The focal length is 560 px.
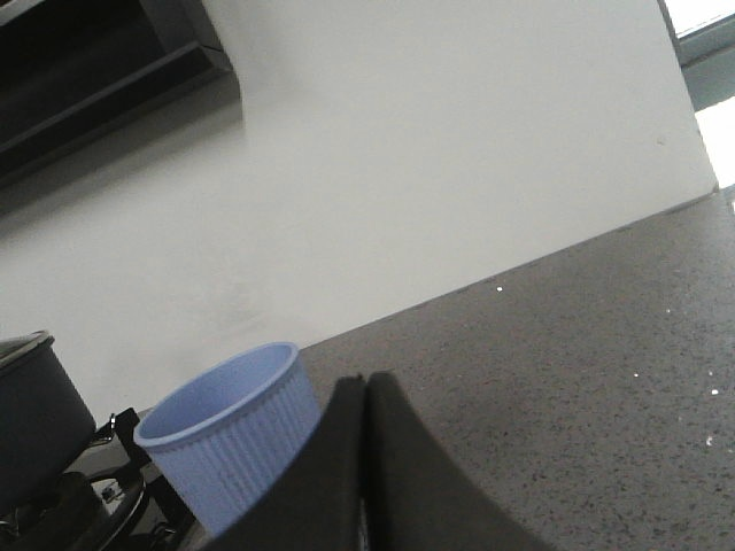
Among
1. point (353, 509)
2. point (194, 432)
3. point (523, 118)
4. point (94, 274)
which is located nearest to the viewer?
point (353, 509)

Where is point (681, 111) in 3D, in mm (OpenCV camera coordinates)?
(290, -142, 532)

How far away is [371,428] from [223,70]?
1.678 ft

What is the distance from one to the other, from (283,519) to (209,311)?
612 mm

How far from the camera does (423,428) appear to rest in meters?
0.08

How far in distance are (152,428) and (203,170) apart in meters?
0.39

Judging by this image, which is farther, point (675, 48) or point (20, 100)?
point (20, 100)

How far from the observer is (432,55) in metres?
0.55

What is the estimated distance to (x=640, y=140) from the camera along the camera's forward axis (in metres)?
0.54

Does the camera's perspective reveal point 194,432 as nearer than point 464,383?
Yes

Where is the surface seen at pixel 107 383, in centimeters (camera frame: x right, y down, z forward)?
(-32.2, 14.7, 69.1)

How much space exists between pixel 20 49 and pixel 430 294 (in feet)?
1.60

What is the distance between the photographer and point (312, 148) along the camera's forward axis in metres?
0.58

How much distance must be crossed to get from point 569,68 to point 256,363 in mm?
414

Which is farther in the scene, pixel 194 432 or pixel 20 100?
pixel 20 100

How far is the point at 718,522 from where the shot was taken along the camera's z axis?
20.9 centimetres

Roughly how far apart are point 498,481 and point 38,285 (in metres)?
0.60

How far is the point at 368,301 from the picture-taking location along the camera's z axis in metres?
0.62

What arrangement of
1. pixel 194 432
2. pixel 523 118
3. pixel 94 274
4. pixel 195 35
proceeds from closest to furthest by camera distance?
pixel 194 432 < pixel 195 35 < pixel 523 118 < pixel 94 274

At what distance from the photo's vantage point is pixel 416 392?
0.42 m

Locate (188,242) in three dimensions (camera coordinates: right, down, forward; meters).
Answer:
(-0.204, -0.023, 0.628)

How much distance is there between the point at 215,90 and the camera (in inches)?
22.83

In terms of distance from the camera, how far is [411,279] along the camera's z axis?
60.8cm
